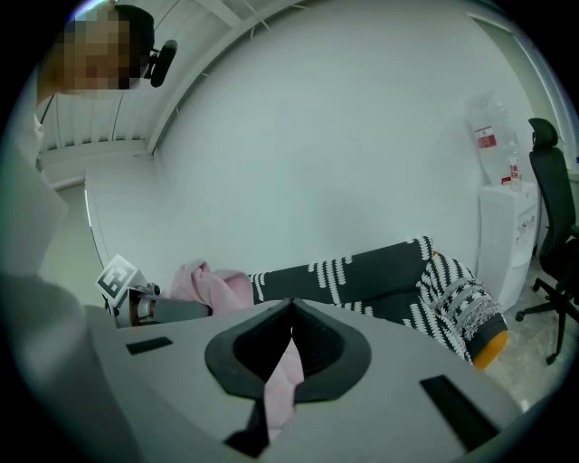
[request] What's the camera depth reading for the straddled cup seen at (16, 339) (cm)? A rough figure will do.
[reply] I can't see the straddled cup here.
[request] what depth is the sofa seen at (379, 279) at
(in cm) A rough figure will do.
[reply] About 72 centimeters
